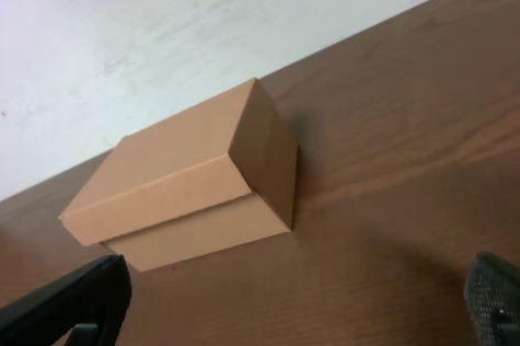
The gap between the jaw tips and the tan box located at (185,195) is about 21.9 centimetres.
